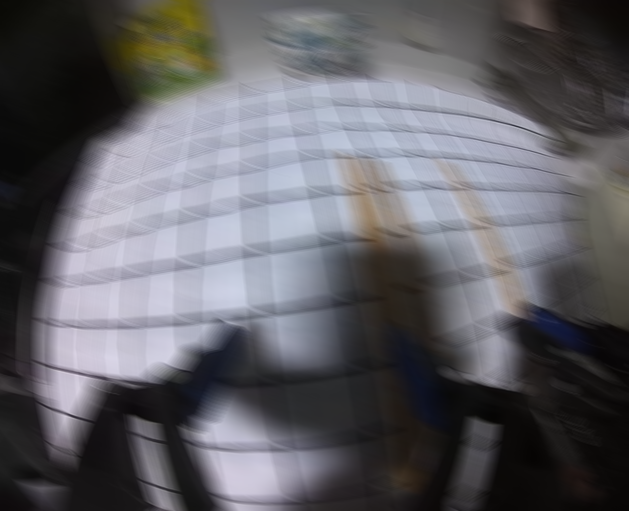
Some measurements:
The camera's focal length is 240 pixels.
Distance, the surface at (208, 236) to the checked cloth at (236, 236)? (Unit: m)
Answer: ~0.021 m.
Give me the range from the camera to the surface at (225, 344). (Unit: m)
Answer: ~0.097 m.
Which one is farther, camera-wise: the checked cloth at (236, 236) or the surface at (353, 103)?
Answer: The surface at (353, 103).
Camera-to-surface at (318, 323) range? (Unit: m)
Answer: ~0.128 m.
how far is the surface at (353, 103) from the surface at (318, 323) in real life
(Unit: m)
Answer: ~0.216 m.
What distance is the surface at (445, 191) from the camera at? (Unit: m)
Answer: ~0.170 m.
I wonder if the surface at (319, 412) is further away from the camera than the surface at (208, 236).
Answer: No.
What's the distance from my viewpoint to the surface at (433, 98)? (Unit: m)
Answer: ~0.207 m.
